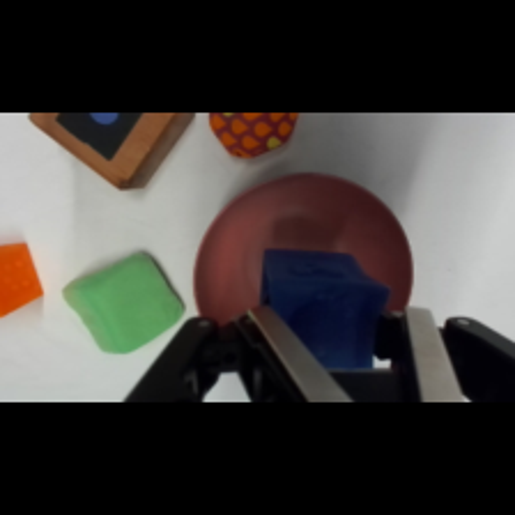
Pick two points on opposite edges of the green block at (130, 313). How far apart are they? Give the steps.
Real span ≈ 8.0 cm
Edges: (103, 267), (148, 342)
Span in pixels = √((148 − 103)² + (342 − 267)²) = 87 px
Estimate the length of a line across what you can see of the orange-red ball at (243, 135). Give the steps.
Real span ≈ 6.0 cm
Edges: (214, 135), (290, 135)
Span in pixels = 290 − 214 = 76 px
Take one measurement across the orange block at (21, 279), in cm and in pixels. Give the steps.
Real span ≈ 6.2 cm
Edges: (21, 242), (21, 306)
Span in pixels = 306 − 242 = 64 px
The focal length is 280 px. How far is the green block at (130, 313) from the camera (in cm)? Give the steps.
Distance = focal length × real span / span in pixels = 280 × 8.0 / 87 = 25.7 cm
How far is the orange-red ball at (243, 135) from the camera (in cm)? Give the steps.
Distance = focal length × real span / span in pixels = 280 × 6.0 / 76 = 22.1 cm
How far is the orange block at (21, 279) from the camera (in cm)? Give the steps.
Distance = focal length × real span / span in pixels = 280 × 6.2 / 64 = 27.1 cm
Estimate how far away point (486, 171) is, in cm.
26.0
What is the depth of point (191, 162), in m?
0.26
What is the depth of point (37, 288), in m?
0.28
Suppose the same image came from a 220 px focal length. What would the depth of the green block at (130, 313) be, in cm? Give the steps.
Distance = focal length × real span / span in pixels = 220 × 8.0 / 87 = 20.2 cm
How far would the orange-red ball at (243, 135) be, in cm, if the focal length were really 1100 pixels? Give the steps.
Distance = focal length × real span / span in pixels = 1100 × 6.0 / 76 = 86.8 cm
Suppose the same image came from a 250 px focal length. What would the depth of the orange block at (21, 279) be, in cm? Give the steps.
Distance = focal length × real span / span in pixels = 250 × 6.2 / 64 = 24.2 cm
